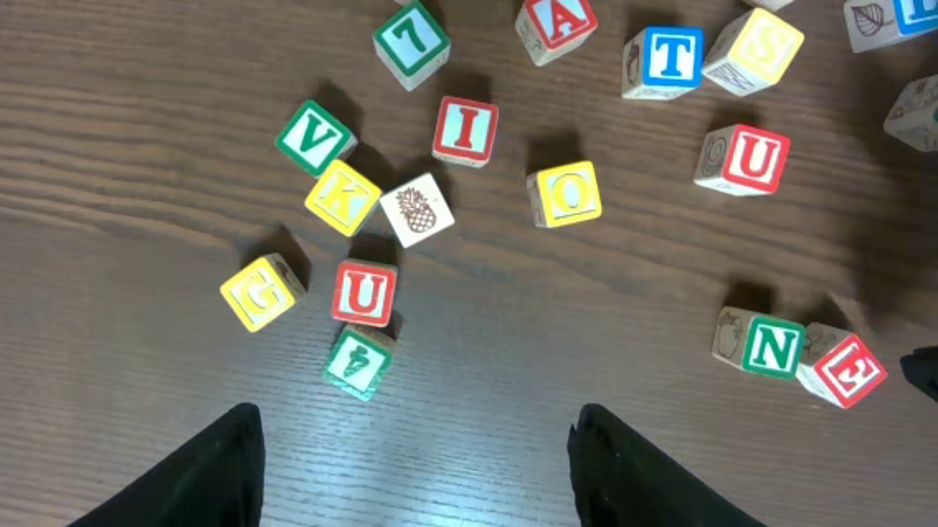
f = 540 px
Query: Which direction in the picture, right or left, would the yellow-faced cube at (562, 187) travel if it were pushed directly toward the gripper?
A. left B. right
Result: A. left
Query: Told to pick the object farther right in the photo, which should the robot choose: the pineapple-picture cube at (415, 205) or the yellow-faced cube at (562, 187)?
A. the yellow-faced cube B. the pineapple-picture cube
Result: A. the yellow-faced cube
